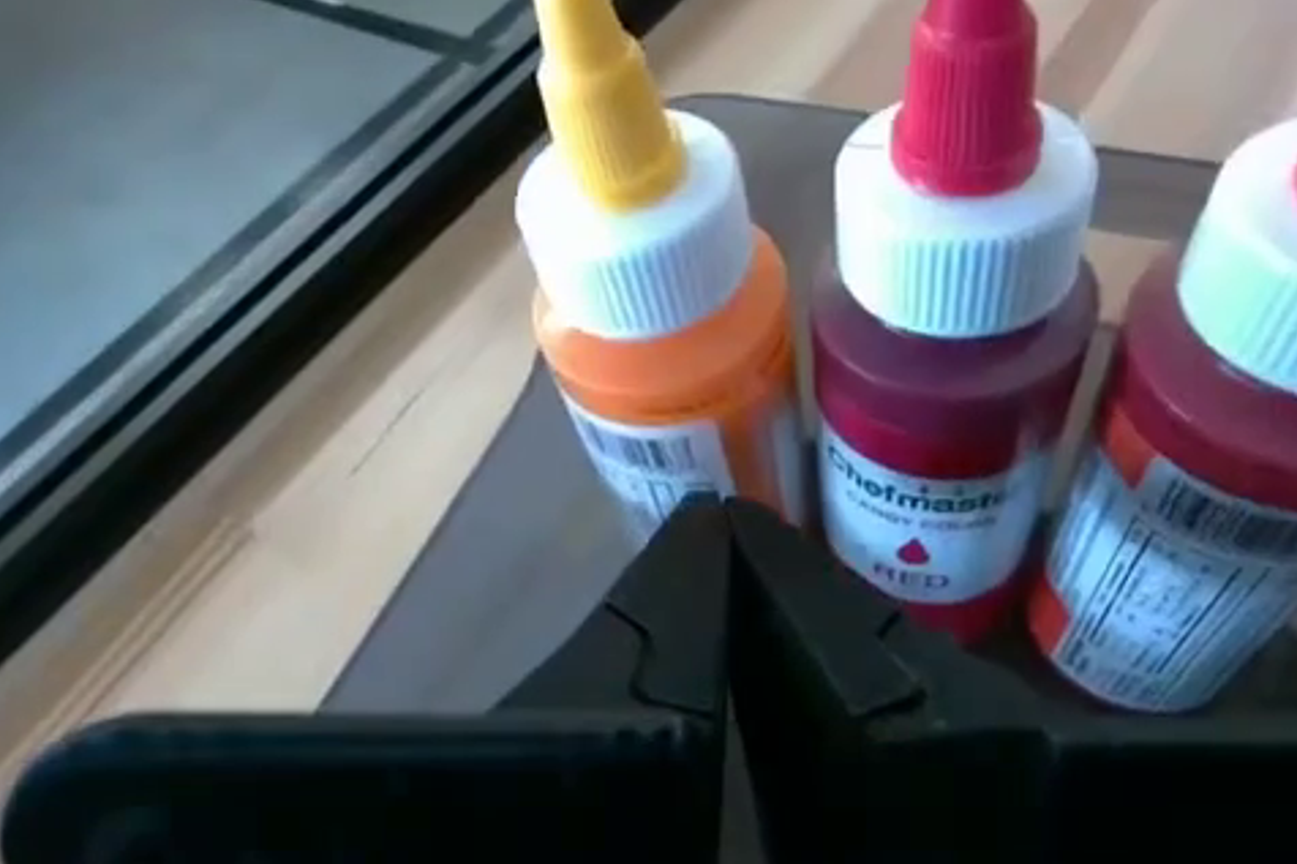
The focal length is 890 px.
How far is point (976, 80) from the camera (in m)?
0.09
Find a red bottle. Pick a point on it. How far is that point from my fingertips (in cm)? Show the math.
Where the fingertips would meet: at (736, 542), depth ≈ 11.0 cm
Red bottle: at (955, 298), depth ≈ 9.5 cm
Forward = object depth - fingertip depth = 9.5 - 11.0 = -1.5 cm
Right of the fingertips ≈ 2.2 cm
Down from the fingertips ≈ -2.9 cm
Total distance = √(forward² + right² + down²) = √((-1.5)² + 2.2² + (-2.9)²) = 3.9 cm
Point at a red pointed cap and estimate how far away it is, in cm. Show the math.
Position in the image: (965, 132)
Edges: (914, 50), (1034, 50)
Size in pixels = 1034 - 914 = 120 px
Physical size ≈ 1.1 cm
Distance = focal length · physical size / size in pixels = 890 · 1.1 / 120 = 8.2 cm
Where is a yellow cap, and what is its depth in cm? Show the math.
Position in the image: (614, 137)
Edges: (546, 105), (644, 65)
Size in pixels = √((644 - 546)² + (105 - 65)²) = 106 px
Physical size ≈ 1.1 cm
Distance = focal length · physical size / size in pixels = 890 · 1.1 / 106 = 9.2 cm
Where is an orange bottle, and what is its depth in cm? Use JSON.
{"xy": [663, 336], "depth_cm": 10.7}
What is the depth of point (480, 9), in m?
2.00
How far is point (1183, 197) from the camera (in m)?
0.21
